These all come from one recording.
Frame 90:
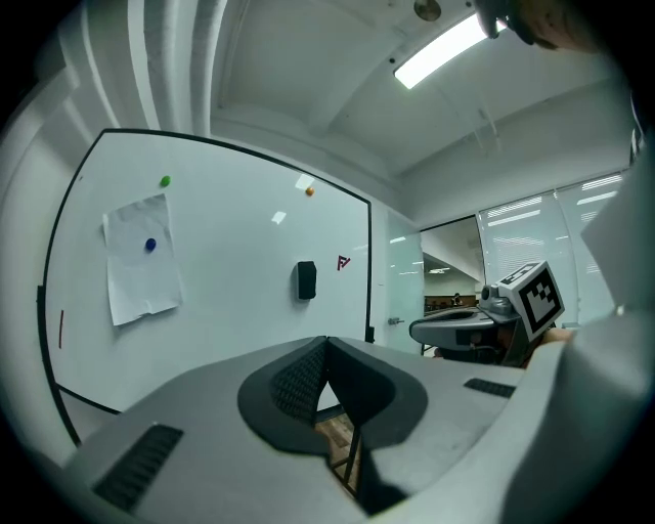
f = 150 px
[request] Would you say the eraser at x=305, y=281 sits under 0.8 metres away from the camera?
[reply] yep
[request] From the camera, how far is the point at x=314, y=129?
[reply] approximately 1.74 metres
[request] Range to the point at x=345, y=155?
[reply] approximately 1.98 metres
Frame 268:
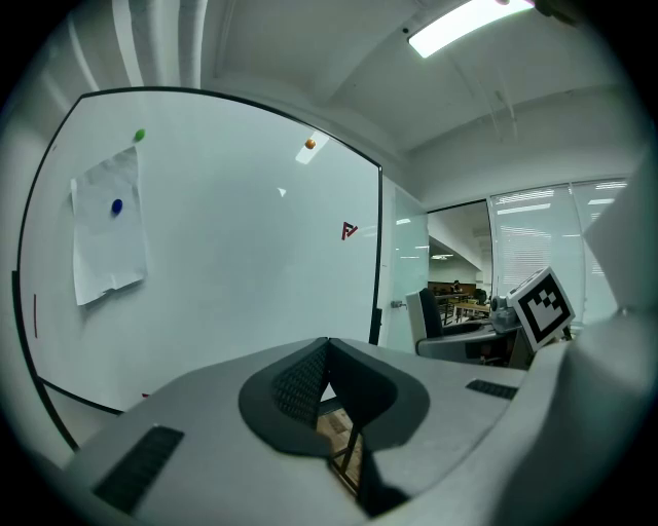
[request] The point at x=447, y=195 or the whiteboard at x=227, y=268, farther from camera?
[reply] the point at x=447, y=195
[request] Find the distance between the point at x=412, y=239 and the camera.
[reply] approximately 2.00 metres
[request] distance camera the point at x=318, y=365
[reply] approximately 0.09 metres
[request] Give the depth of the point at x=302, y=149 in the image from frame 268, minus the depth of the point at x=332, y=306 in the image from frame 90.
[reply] -0.14 metres
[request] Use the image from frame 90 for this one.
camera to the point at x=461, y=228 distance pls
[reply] approximately 1.94 metres
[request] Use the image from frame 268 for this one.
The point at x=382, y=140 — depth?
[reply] approximately 2.00 metres
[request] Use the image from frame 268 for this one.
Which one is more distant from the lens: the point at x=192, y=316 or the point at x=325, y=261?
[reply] the point at x=325, y=261
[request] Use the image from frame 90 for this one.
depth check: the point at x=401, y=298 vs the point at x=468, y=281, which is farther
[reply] the point at x=468, y=281
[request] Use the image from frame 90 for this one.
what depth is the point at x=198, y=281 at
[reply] approximately 0.33 metres
